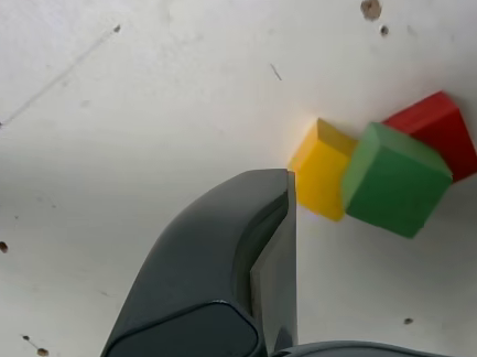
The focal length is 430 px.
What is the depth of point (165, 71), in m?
0.26
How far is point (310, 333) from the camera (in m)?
0.36
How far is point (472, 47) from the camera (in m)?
0.24
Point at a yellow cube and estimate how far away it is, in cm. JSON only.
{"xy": [320, 170], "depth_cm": 24.8}
